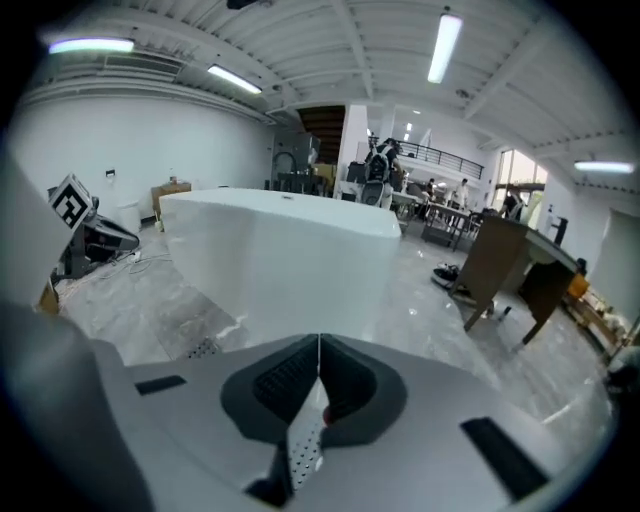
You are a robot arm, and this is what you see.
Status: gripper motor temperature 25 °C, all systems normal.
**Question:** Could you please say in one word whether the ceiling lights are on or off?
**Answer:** On

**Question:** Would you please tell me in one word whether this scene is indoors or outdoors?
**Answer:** Indoors

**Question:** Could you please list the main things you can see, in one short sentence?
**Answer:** I can see a large white smooth-sided object, a brown desk, a black-and-white square marker, some tables in the background and ceiling lights.

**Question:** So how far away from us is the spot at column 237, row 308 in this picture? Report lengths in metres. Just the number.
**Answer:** 0.6

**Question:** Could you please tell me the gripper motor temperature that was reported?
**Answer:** It is 25 °C.

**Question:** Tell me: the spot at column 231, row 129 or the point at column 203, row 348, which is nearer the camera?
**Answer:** point at column 203, row 348

